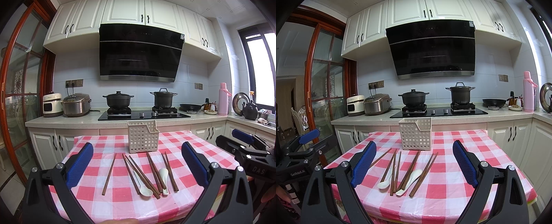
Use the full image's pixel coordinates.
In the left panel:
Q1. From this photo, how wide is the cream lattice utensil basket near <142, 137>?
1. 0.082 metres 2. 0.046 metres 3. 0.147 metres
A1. 3

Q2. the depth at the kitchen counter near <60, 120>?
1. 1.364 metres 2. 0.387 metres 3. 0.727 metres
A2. 3

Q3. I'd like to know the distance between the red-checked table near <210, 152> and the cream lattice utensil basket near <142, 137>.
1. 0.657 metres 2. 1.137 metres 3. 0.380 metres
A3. 3

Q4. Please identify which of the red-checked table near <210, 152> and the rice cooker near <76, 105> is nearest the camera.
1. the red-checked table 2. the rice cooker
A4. 1

